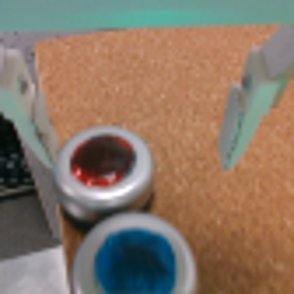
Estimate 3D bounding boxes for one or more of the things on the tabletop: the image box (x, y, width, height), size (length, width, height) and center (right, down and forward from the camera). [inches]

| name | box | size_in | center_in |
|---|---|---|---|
| silver container with red | [52, 126, 102, 98] | [2.5, 2.4, 1.7] | [-1.1, 0.9, 10.0] |

